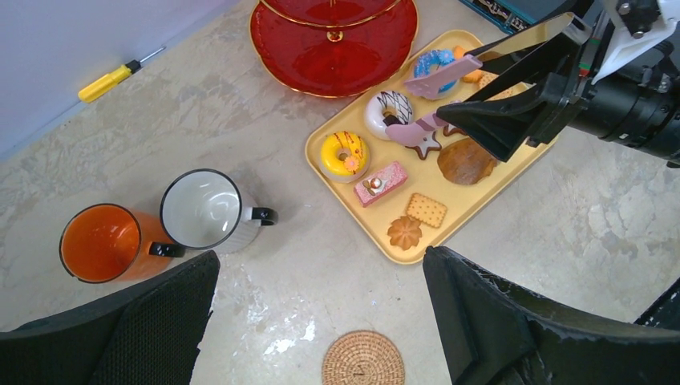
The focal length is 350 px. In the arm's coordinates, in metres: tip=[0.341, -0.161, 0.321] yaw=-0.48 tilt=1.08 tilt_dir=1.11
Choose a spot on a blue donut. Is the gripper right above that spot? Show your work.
Blue donut: pixel (438, 58)
Going straight down, the gripper lands at: (346, 275)
Gap right in the image ≈ 0.125 m
Gap up in the image ≈ 0.285 m
Image right, in the arm's axes = (cos(yaw), sin(yaw)) = (cos(-0.48), sin(-0.48)) = (0.887, -0.462)
Image up, in the arm's axes = (-sin(yaw), cos(yaw)) = (0.462, 0.887)
Move = gap right * image right + gap up * image up = 0.125 * (0.887, -0.462) + 0.285 * (0.462, 0.887) = (0.243, 0.195) m
Goal = tip + move = (0.341, -0.161) + (0.243, 0.195) = (0.584, 0.034) m
Distance to move = sqrt(0.243^2 + 0.195^2) = 0.312 m
Lined up (within 0.02 m)? 0.312 >= 0.02, so no
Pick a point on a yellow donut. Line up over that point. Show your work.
Yellow donut: pixel (346, 156)
Going straight down, the gripper lands at: (346, 275)
Gap right in the image ≈ 0.000 m
Gap up in the image ≈ 0.148 m
Image right, in the arm's axes = (cos(yaw), sin(yaw)) = (cos(-0.48), sin(-0.48)) = (0.887, -0.462)
Image up, in the arm's axes = (-sin(yaw), cos(yaw)) = (0.462, 0.887)
Move = gap right * image right + gap up * image up = 0.000 * (0.887, -0.462) + 0.148 * (0.462, 0.887) = (0.068, 0.131) m
Goal = tip + move = (0.341, -0.161) + (0.068, 0.131) = (0.409, -0.030) m
Distance to move = sqrt(0.068^2 + 0.131^2) = 0.148 m
Lined up already (within 0.02 m)? 0.148 >= 0.02, so no
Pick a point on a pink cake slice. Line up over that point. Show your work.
Pink cake slice: pixel (393, 176)
Going straight down, the gripper lands at: (346, 275)
Gap right in the image ≈ 0.060 m
Gap up in the image ≈ 0.119 m
Image right, in the arm's axes = (cos(yaw), sin(yaw)) = (cos(-0.48), sin(-0.48)) = (0.887, -0.462)
Image up, in the arm's axes = (-sin(yaw), cos(yaw)) = (0.462, 0.887)
Move = gap right * image right + gap up * image up = 0.060 * (0.887, -0.462) + 0.119 * (0.462, 0.887) = (0.108, 0.078) m
Goal = tip + move = (0.341, -0.161) + (0.108, 0.078) = (0.449, -0.083) m
Distance to move = sqrt(0.108^2 + 0.078^2) = 0.133 m
Lined up already (within 0.02 m)? 0.133 >= 0.02, so no
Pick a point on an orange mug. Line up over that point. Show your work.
Orange mug: pixel (116, 246)
Going straight down, the gripper lands at: (346, 275)
Gap right in the image ≈ -0.298 m
Gap up in the image ≈ 0.034 m
Image right, in the arm's axes = (cos(yaw), sin(yaw)) = (cos(-0.48), sin(-0.48)) = (0.887, -0.462)
Image up, in the arm's axes = (-sin(yaw), cos(yaw)) = (0.462, 0.887)
Move = gap right * image right + gap up * image up = -0.298 * (0.887, -0.462) + 0.034 * (0.462, 0.887) = (-0.249, 0.168) m
Goal = tip + move = (0.341, -0.161) + (-0.249, 0.168) = (0.092, 0.007) m
Distance to move = sqrt((-0.249)^2 + 0.168^2) = 0.300 m
Lined up already (within 0.02 m)? 0.300 >= 0.02, so no
